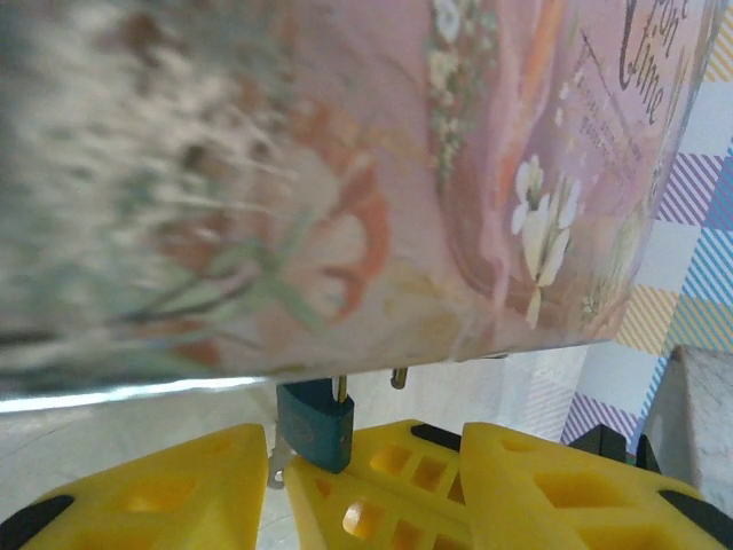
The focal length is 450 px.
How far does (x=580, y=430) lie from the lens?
659mm

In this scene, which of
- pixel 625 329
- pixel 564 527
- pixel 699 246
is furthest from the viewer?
pixel 625 329

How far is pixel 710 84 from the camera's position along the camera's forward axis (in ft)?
1.825

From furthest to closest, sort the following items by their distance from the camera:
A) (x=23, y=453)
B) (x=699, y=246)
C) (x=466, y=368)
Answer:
1. (x=699, y=246)
2. (x=466, y=368)
3. (x=23, y=453)

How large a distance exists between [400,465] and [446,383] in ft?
0.484

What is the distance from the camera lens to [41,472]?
109mm

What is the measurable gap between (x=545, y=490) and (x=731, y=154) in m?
0.663

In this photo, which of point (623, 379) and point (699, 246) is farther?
point (623, 379)

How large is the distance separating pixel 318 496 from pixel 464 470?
0.052 metres

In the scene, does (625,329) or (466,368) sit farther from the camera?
(625,329)

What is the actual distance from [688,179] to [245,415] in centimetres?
64.5

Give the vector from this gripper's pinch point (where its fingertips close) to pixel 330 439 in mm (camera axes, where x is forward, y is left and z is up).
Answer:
(28, 9, -9)

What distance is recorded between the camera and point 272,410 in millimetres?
166

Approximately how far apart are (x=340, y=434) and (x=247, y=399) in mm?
48

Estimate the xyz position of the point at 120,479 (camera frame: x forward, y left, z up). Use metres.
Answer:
(0.067, 0.036, -0.031)

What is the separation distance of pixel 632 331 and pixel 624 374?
0.199ft

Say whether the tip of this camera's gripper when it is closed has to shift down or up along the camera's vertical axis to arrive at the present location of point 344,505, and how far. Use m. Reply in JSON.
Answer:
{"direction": "down", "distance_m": 0.028}

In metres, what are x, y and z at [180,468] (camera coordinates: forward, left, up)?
(0.071, 0.028, -0.030)

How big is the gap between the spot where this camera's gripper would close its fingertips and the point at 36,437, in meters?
0.079

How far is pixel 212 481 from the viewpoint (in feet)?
0.216

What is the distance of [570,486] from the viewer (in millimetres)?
71

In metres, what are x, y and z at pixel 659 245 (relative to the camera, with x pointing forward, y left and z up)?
(0.593, -0.398, 0.041)

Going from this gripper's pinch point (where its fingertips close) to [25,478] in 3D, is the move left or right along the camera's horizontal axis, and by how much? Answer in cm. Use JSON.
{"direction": "left", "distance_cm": 8.1}

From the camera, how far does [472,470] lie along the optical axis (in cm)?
8.5

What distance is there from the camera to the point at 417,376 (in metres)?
0.246

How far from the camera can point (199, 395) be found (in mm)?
140

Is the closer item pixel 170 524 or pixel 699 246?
pixel 170 524
